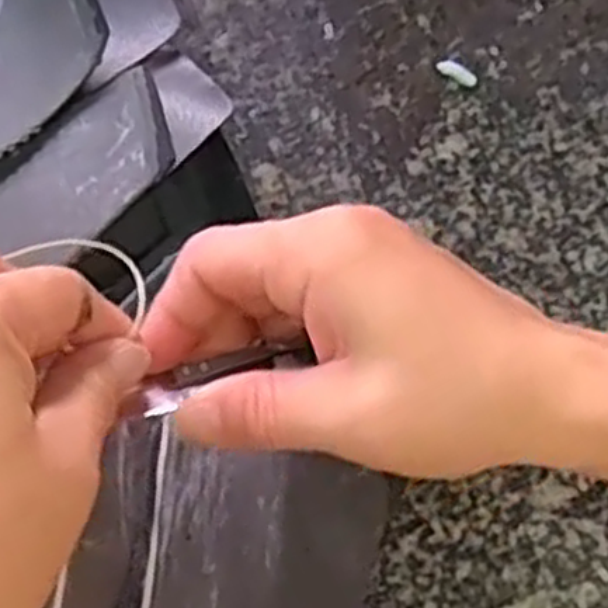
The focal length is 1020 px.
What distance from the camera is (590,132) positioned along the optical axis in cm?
35.7

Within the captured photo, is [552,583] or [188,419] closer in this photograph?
[188,419]

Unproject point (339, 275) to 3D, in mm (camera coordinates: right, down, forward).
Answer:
(8, -7, 242)

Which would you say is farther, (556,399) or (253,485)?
(253,485)

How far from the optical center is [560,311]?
342 mm

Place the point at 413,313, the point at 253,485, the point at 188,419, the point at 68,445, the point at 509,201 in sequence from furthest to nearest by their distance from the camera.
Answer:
the point at 509,201 > the point at 253,485 > the point at 188,419 > the point at 413,313 > the point at 68,445

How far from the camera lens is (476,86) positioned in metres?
0.362

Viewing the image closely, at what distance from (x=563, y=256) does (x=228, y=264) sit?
0.455ft

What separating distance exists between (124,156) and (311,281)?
0.102m

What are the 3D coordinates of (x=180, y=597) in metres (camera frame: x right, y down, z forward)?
(-0.034, 0.080, 0.289)

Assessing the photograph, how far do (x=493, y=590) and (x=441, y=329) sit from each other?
0.117 meters

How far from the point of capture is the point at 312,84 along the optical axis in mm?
363

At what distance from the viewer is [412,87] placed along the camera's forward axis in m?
0.362

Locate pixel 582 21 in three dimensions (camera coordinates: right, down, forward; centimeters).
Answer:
(10.3, -10.4, 36.8)

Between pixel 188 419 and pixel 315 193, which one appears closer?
pixel 188 419

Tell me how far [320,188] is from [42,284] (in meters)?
0.151

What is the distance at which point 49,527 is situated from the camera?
7.84 inches

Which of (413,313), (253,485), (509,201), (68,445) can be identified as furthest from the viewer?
(509,201)

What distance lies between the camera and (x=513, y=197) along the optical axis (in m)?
0.352

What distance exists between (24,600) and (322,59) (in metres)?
0.232

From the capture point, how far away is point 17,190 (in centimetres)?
30.9

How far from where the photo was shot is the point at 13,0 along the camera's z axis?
33.8cm
